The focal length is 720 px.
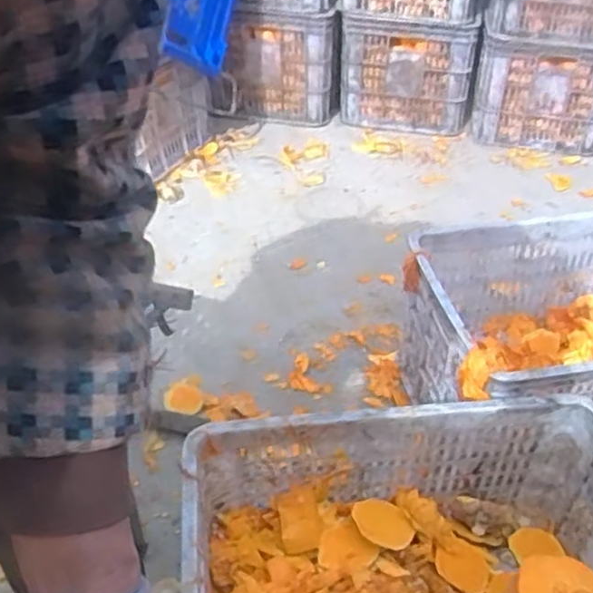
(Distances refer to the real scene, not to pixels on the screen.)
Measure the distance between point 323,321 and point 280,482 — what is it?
0.53 metres

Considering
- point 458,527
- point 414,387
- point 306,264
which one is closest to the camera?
point 458,527

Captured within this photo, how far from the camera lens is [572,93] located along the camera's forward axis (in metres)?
1.72

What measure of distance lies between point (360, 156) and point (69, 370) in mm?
1586

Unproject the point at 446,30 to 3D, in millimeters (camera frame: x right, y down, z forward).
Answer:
(346, -597, 1722)

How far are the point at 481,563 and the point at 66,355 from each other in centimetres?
71.9

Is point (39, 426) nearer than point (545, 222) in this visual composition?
Yes

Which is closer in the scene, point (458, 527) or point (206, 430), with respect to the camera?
point (206, 430)

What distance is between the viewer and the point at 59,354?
0.956 feet

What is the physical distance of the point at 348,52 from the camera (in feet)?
6.03

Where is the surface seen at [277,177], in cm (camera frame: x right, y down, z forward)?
(-4.4, -27.9, 179.0)

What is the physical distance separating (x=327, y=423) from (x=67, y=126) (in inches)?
23.97

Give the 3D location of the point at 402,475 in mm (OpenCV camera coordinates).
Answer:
(135, 229, 890)

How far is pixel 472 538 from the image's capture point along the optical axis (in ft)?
2.91

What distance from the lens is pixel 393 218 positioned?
1591 millimetres

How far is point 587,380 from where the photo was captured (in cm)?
89.9

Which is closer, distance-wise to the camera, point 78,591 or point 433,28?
point 78,591

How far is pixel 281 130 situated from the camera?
1883mm

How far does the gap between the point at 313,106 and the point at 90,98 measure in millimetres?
1684

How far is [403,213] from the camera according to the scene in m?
1.61

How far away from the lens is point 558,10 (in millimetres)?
1664

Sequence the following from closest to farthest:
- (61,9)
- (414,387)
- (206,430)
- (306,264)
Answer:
(61,9) < (206,430) < (414,387) < (306,264)

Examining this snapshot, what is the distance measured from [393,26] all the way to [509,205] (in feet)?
1.63
